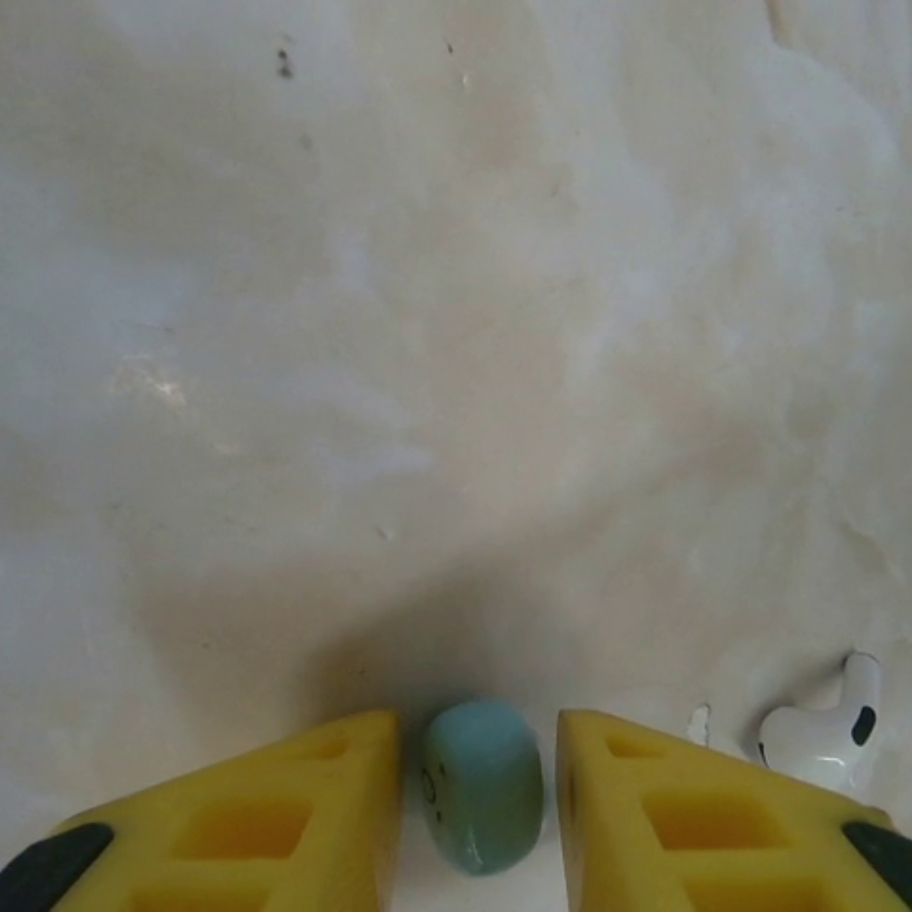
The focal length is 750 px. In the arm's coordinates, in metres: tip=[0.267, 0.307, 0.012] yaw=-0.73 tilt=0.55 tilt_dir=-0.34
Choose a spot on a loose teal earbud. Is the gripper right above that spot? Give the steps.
Loose teal earbud: at (479, 783)
Spot straight below the gripper: (480, 746)
Error right in the image ≈ -0.003 m
Error up in the image ≈ 0.000 m
Image right, in the arm's axes = (cos(yaw), sin(yaw)) = (cos(-0.73), sin(-0.73)) = (0.745, -0.667)
Image up, in the arm's axes = (-sin(yaw), cos(yaw)) = (0.667, 0.745)
Move = error right · image right + error up · image up = -0.003 · (0.745, -0.667) + 0.000 · (0.667, 0.745) = (-0.002, 0.002) m
Goal = tip + move = (0.267, 0.307) + (-0.002, 0.002) = (0.265, 0.309) m
Length of the move = √((-0.002)² + 0.002²) = 0.003 m
Lined up (within 0.02 m)? 0.003 < 0.02, so yes
